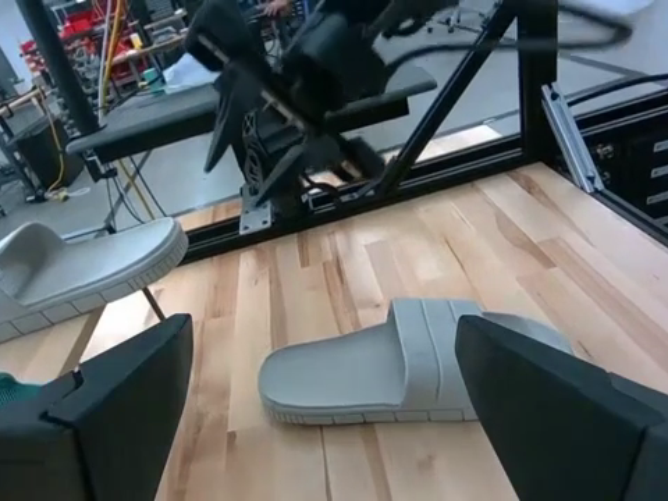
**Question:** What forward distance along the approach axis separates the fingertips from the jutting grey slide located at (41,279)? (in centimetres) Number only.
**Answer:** 24.8

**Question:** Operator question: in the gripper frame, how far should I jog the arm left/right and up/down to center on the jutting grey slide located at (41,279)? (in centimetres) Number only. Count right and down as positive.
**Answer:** -21.5, 9.2

